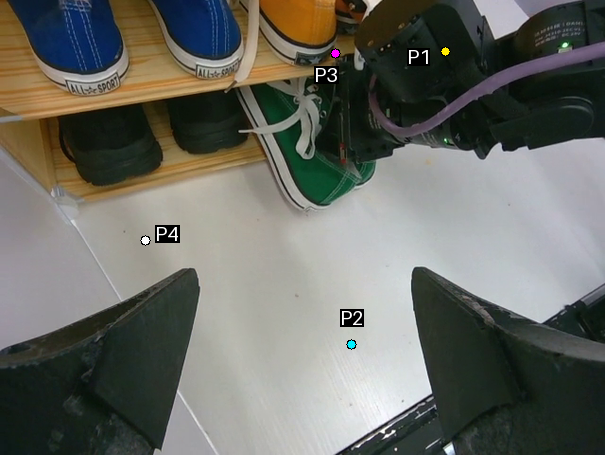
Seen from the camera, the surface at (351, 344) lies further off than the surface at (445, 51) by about 178 millimetres.
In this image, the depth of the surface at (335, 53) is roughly 358 millimetres.
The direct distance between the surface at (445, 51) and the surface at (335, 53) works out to 150 millimetres.
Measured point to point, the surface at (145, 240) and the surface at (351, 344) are 260 millimetres apart.
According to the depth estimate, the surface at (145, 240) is 414 millimetres from the camera.
